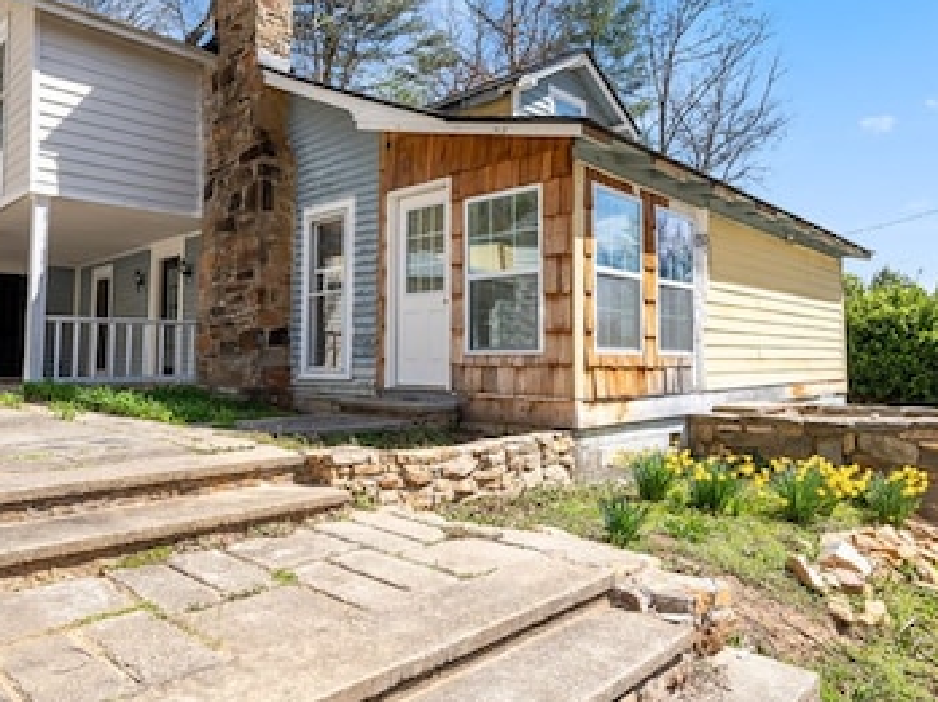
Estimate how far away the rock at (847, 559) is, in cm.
409.8
